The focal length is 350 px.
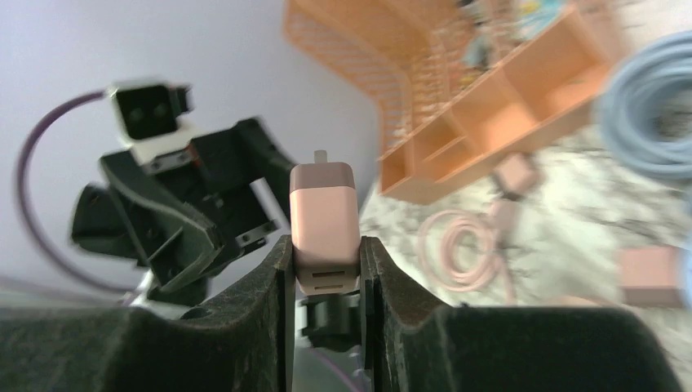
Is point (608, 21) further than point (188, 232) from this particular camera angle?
Yes

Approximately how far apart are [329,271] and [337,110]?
0.614 meters

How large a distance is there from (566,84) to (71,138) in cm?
75.2

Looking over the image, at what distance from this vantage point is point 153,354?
0.115 feet

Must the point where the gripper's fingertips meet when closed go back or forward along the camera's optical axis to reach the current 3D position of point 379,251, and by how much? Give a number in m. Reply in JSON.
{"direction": "back", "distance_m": 0.030}

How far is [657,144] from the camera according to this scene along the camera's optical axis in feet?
0.859

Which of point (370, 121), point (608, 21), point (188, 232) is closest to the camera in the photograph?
point (188, 232)

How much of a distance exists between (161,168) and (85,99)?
46.3 cm

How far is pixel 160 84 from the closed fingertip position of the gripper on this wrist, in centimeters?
21.0

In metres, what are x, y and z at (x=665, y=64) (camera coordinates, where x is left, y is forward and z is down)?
(-0.245, 0.271, -0.103)

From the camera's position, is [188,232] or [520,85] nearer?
[188,232]

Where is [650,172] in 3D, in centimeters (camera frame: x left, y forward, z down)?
(-22.7, 26.2, -1.9)

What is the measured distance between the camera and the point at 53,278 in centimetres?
71.3

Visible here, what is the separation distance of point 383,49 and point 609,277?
1.402ft

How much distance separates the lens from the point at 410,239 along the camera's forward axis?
60.5 cm

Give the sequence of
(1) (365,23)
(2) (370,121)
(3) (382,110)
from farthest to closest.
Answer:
(2) (370,121) → (3) (382,110) → (1) (365,23)

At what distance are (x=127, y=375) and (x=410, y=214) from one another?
1.989ft

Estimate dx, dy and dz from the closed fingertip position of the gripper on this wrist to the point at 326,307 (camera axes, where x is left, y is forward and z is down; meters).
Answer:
(0.027, 0.401, 0.151)

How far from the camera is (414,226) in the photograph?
1.988 feet

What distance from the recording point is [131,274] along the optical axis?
0.752 metres

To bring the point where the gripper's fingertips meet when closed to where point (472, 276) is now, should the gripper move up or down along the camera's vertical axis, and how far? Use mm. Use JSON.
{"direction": "down", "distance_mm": 79}

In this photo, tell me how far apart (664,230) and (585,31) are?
0.591 ft

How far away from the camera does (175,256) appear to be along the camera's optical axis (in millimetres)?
226

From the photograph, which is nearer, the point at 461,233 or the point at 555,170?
the point at 555,170

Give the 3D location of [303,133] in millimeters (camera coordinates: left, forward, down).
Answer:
(92, 714, -131)

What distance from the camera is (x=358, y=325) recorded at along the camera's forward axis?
1.817 feet

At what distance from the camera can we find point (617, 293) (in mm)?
308
